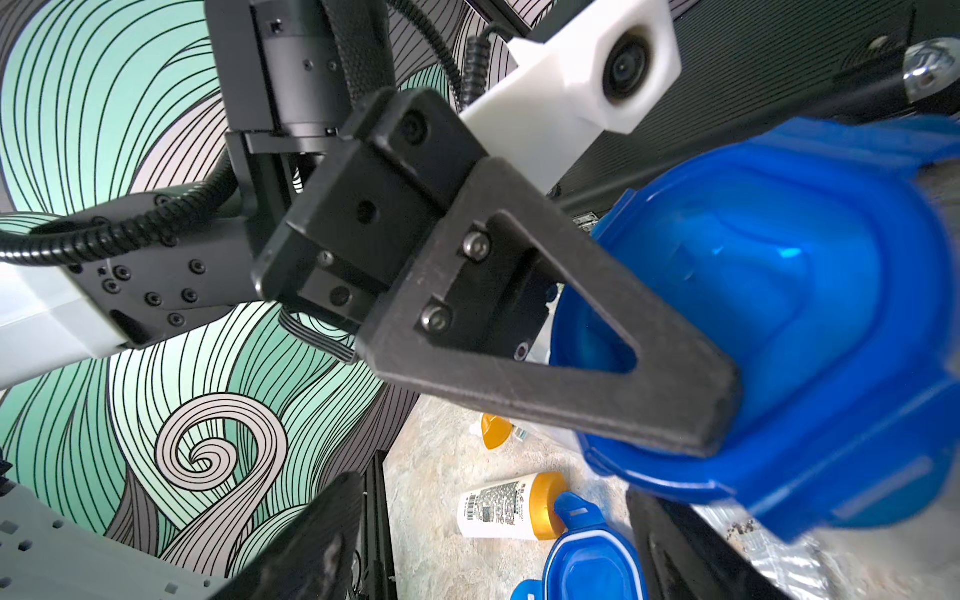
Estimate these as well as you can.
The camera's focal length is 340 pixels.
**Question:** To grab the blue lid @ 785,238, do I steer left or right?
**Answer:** Right

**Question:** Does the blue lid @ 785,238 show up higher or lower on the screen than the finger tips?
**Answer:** Higher

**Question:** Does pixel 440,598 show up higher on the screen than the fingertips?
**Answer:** No

